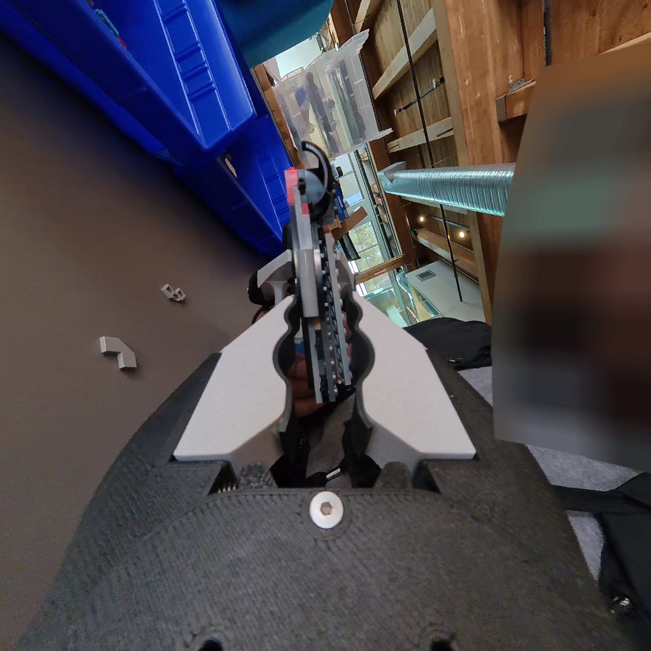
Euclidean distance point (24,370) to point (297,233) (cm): 12
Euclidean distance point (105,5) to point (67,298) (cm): 35
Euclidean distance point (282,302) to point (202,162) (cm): 21
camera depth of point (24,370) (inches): 4
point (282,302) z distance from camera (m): 0.12
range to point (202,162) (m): 0.25
